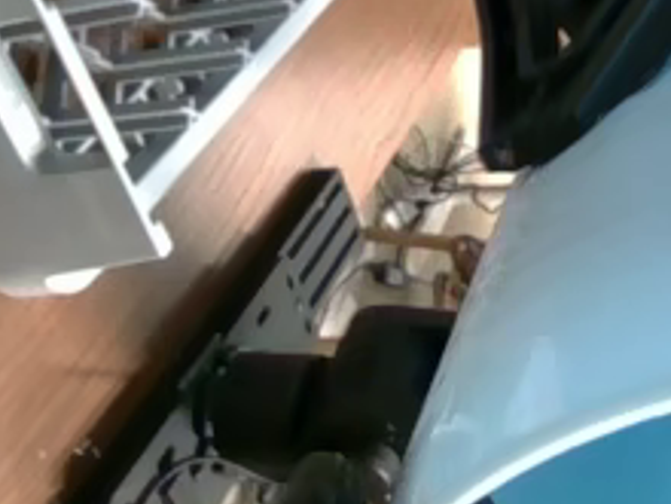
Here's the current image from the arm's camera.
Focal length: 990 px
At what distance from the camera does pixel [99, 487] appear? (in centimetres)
Approx. 49.7 cm
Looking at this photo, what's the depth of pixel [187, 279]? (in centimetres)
Approx. 57.6 cm
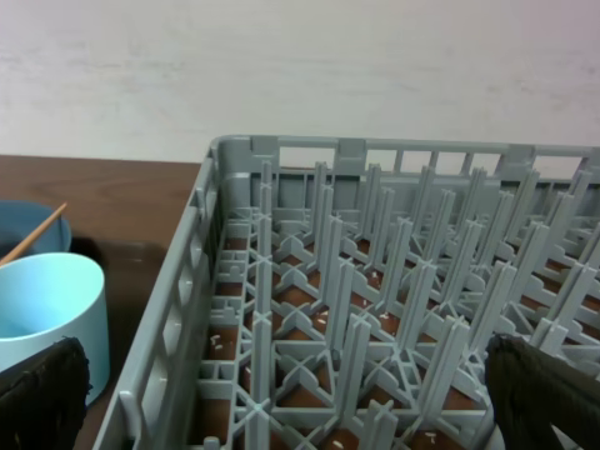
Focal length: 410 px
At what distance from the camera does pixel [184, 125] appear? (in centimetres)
Approx. 57.1 cm
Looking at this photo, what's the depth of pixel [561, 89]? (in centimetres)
Approx. 54.7 cm
